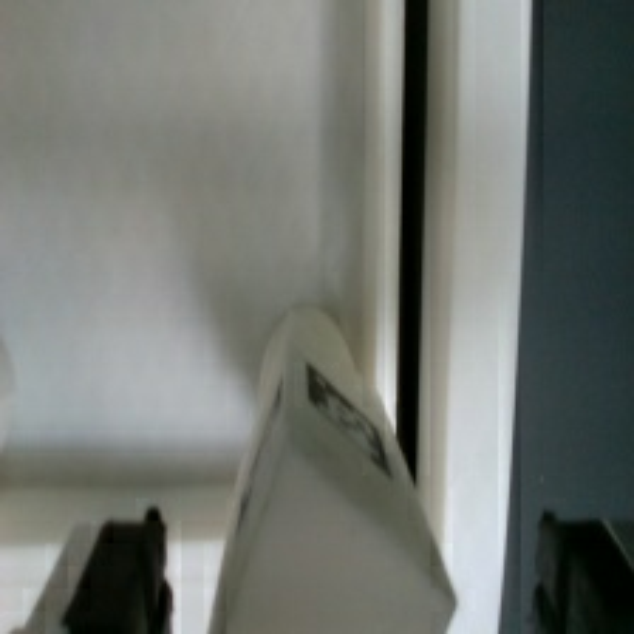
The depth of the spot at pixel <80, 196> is 143 millimeters.
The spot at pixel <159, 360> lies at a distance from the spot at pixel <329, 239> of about 61 millimeters.
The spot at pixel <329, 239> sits 150 millimeters from the camera.
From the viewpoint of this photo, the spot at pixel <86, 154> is 142 millimeters away.
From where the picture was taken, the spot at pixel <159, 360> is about 150 millimeters away.
